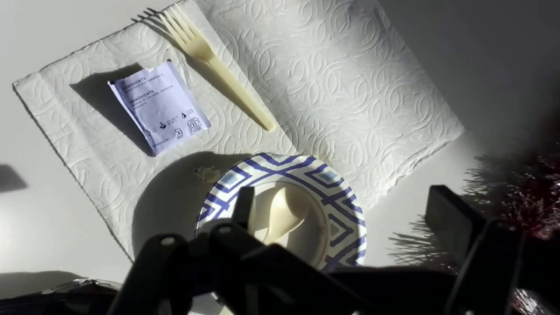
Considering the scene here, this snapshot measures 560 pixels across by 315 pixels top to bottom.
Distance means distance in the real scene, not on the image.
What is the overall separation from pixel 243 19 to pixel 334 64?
0.342ft

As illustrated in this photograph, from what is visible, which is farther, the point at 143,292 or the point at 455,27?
the point at 455,27

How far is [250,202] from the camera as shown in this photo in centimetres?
14.0

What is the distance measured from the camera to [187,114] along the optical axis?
11.71 inches

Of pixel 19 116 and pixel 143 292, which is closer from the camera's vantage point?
pixel 143 292

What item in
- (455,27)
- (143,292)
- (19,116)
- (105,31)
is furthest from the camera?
(455,27)

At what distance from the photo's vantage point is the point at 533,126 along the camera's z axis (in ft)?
1.219

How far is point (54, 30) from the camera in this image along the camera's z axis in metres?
0.295

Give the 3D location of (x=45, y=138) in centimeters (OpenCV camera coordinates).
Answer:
(-20.9, -1.8, 28.3)

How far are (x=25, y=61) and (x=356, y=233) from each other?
33.2 cm

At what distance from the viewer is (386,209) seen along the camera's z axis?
0.327 meters

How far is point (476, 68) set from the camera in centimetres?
36.9

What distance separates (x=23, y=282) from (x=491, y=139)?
474 mm

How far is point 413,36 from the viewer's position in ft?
1.179

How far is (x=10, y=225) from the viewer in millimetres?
268

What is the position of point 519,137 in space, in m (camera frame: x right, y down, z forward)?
(0.270, -0.025, 0.366)

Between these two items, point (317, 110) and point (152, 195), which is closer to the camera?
point (152, 195)

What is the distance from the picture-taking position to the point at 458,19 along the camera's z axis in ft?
1.226

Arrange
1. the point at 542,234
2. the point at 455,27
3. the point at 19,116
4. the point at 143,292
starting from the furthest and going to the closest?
the point at 455,27 → the point at 542,234 → the point at 19,116 → the point at 143,292

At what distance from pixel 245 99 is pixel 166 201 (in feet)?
0.405

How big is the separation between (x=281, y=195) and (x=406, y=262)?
0.477 ft

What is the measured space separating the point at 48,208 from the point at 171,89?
0.482ft

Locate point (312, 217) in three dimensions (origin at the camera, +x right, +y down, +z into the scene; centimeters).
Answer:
(2.9, 5.6, 31.0)
